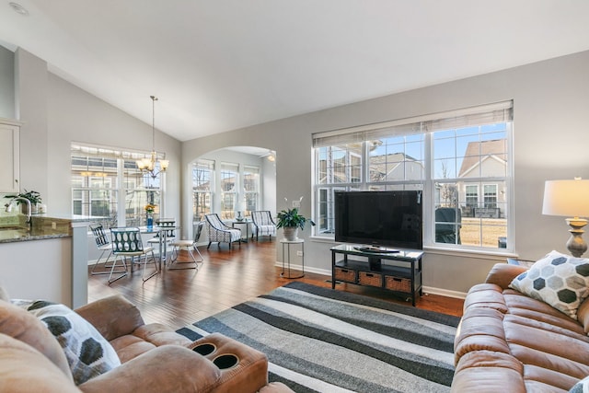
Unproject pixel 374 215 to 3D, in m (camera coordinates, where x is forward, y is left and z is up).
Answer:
(3.76, -1.08, -0.26)

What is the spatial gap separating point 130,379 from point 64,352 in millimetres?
289

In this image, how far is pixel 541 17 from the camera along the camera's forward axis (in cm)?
250

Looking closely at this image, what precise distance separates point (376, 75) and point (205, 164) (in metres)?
5.38

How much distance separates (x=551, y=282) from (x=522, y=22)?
7.56ft

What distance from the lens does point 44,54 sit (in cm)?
436

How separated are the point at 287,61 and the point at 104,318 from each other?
10.7ft

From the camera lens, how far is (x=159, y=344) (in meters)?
1.53

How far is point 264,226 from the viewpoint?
325 inches

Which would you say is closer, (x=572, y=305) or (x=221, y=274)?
(x=572, y=305)

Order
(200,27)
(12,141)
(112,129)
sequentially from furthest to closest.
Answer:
(112,129) > (12,141) > (200,27)

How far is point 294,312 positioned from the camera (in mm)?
3023

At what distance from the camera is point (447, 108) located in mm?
3492

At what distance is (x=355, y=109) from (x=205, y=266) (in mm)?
3780

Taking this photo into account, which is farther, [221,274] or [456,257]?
[221,274]

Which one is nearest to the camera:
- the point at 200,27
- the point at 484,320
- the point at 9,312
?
the point at 9,312

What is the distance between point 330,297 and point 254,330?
1158 mm

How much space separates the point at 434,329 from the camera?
263cm

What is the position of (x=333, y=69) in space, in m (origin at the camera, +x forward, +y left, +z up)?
(3.57, -0.50, 1.63)

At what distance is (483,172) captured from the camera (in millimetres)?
3445

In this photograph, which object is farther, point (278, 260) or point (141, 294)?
point (278, 260)

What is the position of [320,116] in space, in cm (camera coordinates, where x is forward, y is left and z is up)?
(456, -43, 131)

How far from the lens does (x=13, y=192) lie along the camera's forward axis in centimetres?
414
